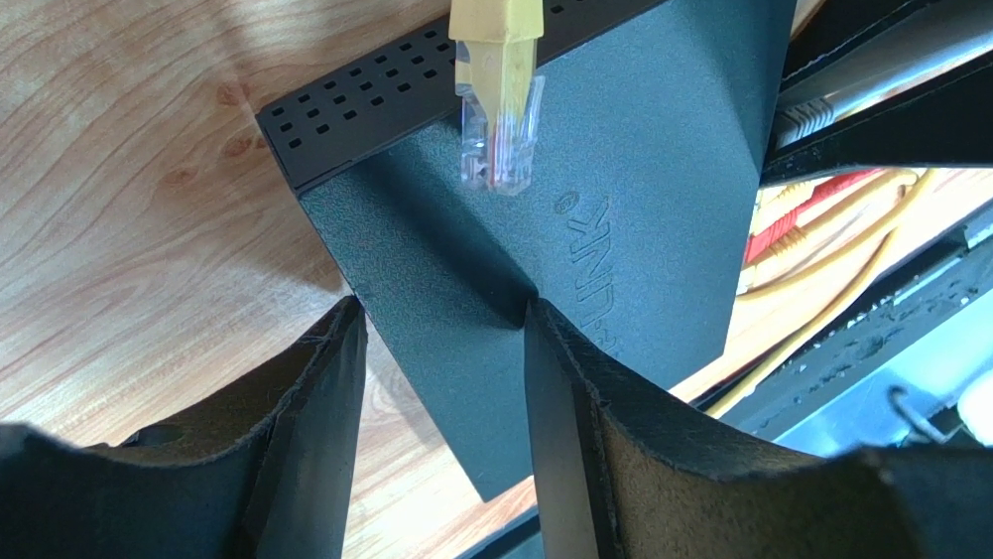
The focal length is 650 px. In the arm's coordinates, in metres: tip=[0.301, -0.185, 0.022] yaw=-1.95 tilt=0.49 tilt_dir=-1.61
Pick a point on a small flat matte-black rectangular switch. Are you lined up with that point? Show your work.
Small flat matte-black rectangular switch: pixel (638, 182)
Where the gripper would land: (444, 313)
Error right in the image: about 0.040 m
Error up in the image: about 0.031 m
Image right, in the arm's axes = (cos(yaw), sin(yaw)) = (cos(-1.95), sin(-1.95)) = (-0.370, -0.929)
Image up, in the arm's axes = (-sin(yaw), cos(yaw)) = (0.929, -0.370)
Move = error right * image right + error up * image up = 0.040 * (-0.370, -0.929) + 0.031 * (0.929, -0.370) = (0.014, -0.049) m
Target = tip + move = (0.301, -0.185) + (0.014, -0.049) = (0.315, -0.234) m
Length of the move = sqrt(0.014^2 + (-0.049)^2) = 0.051 m
Lined up (within 0.02 m)? 0.051 >= 0.02, so no
